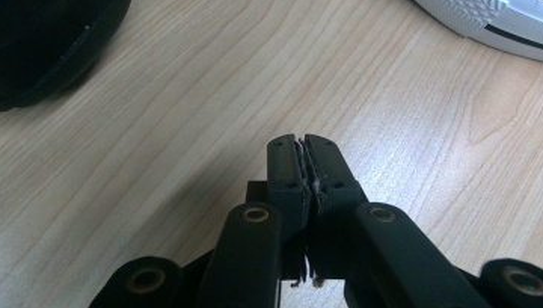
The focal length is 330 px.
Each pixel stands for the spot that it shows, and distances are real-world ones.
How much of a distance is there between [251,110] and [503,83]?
0.440 feet

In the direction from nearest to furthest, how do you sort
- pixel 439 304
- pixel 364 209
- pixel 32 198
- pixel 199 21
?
pixel 439 304
pixel 364 209
pixel 32 198
pixel 199 21

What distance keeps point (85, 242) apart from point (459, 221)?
0.522ft

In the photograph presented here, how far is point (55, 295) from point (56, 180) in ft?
0.139

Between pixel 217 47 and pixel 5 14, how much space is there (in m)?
0.080

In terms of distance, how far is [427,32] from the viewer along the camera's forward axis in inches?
6.72

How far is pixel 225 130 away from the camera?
0.465ft

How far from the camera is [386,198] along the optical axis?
0.481 feet

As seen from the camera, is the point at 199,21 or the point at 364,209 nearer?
the point at 364,209

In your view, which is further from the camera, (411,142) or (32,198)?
(411,142)

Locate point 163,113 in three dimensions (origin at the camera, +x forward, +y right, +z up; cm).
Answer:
(13.9, -4.6, 1.7)

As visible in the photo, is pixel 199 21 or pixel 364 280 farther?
pixel 199 21

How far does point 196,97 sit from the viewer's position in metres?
0.143

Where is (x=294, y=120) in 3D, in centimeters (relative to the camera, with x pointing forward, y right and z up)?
(14.8, 1.1, 1.5)

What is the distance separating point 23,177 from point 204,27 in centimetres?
9.7

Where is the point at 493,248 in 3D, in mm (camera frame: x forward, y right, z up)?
(150, 102, -43)

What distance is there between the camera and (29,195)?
0.406ft

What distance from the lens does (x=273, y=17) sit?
158mm

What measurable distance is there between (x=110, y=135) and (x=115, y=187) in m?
0.022

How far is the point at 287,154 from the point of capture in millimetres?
96

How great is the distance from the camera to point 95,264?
122mm

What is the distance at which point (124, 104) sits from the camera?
137mm

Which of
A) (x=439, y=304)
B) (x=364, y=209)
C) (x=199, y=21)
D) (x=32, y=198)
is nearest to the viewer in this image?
(x=439, y=304)
